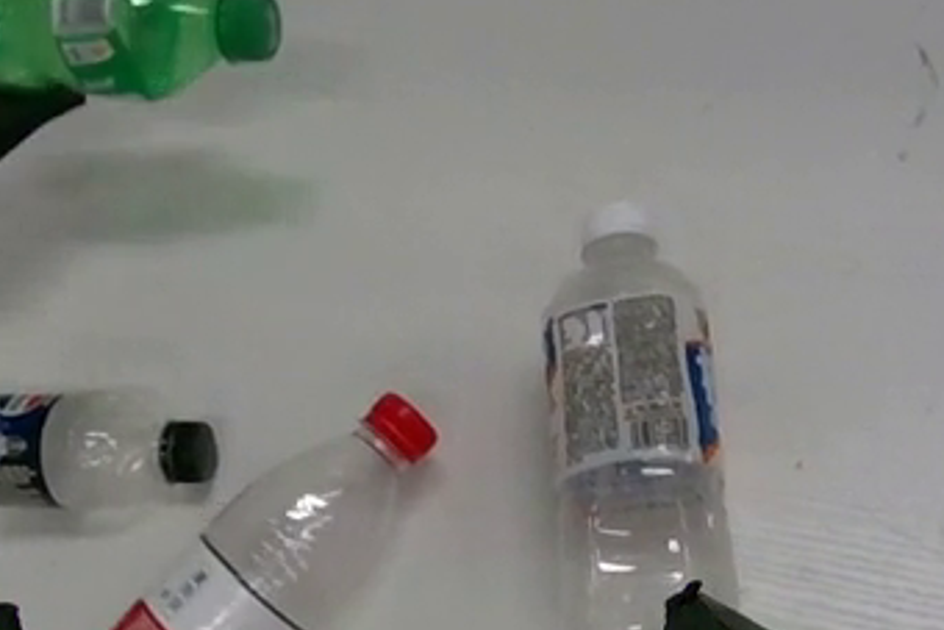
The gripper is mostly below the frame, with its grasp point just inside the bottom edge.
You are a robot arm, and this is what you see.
the green bottle at pixel <101, 26> from gripper fingertips: 411 millimeters
